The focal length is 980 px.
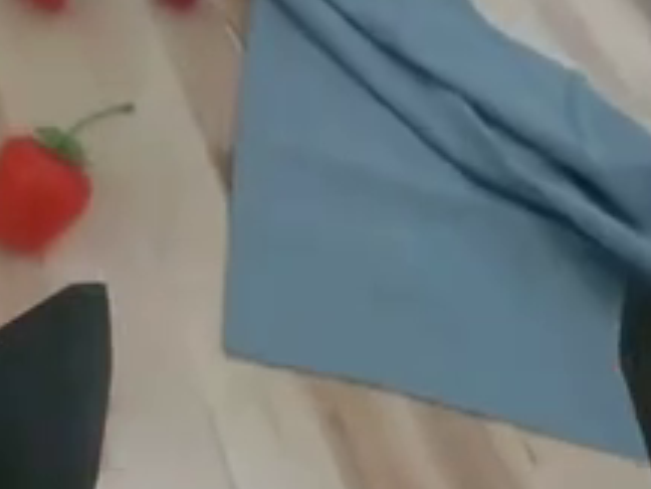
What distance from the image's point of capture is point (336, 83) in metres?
0.508

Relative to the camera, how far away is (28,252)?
38.4cm

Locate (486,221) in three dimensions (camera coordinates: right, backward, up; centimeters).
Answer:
(8.0, -49.8, 1.2)

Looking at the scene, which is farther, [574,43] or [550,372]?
[574,43]

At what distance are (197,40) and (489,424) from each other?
0.230 metres

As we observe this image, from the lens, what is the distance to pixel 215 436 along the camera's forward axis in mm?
380

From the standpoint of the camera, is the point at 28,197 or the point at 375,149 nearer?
the point at 28,197

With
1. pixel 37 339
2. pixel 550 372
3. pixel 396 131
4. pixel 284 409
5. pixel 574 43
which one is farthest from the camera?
pixel 574 43

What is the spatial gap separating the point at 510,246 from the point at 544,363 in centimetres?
6.2

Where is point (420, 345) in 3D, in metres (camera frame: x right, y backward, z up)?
(0.041, -0.443, -0.044)

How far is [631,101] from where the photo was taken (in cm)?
62.1

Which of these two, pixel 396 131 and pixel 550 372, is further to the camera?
pixel 396 131

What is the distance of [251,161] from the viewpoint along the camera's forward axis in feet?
1.497

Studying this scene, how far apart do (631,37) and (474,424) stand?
34.3 centimetres

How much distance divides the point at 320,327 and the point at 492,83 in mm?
200

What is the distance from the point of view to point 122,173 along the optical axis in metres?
0.424

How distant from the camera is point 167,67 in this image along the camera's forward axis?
467mm

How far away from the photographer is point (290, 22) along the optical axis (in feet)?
1.697

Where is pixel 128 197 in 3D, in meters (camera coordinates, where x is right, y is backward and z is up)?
(-0.086, -0.419, 0.020)

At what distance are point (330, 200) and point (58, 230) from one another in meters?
0.136

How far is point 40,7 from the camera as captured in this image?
452 mm

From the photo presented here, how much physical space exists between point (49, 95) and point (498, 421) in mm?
245

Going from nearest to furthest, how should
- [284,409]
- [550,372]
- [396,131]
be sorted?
[284,409], [550,372], [396,131]
